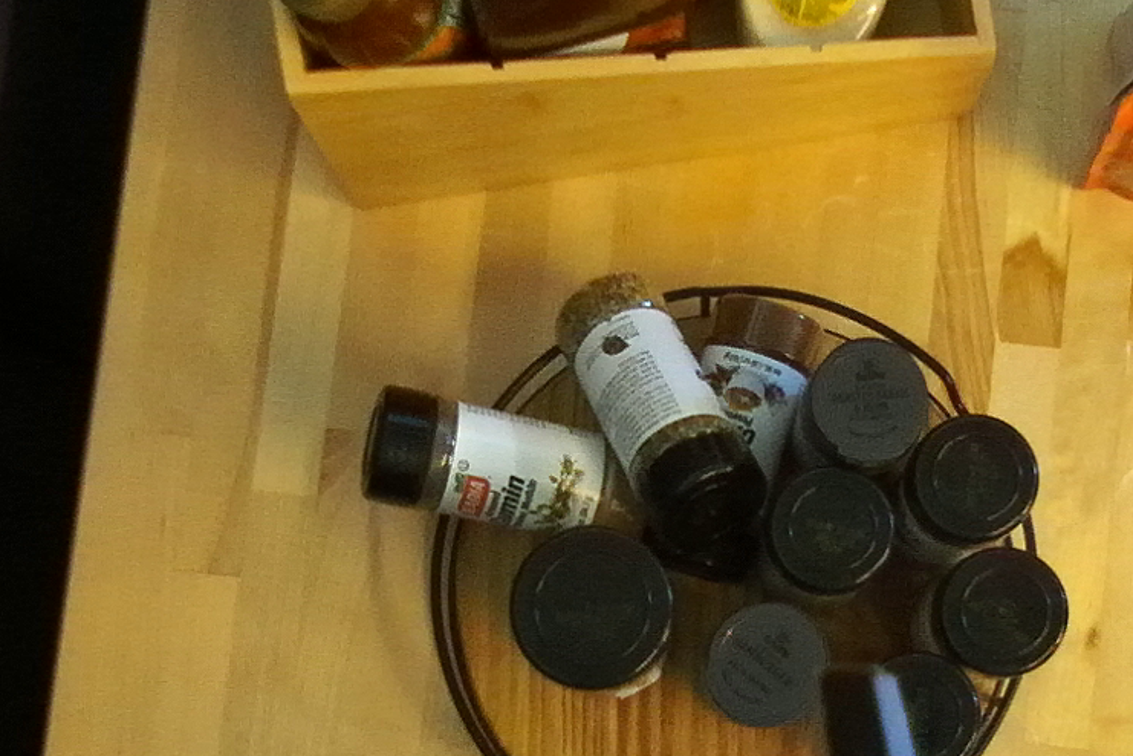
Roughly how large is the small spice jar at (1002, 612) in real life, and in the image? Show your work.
Physical size ≈ 4.6 cm
Endpoints: (937, 580), (1060, 642)
Size in the image = √((1060 - 937)² + (642 - 580)²) = 138 px
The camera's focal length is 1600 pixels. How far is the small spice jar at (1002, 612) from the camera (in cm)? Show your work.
Depth = focal length × physical size / size in the image = 1600 × 4.6 / 138 = 53.3 cm
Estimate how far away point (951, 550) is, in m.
0.558
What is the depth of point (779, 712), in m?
0.546
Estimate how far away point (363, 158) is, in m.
0.639
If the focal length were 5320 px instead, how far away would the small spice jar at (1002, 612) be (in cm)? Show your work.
Depth = focal length × physical size / size in the image = 5320 × 4.6 / 138 = 177.3 cm
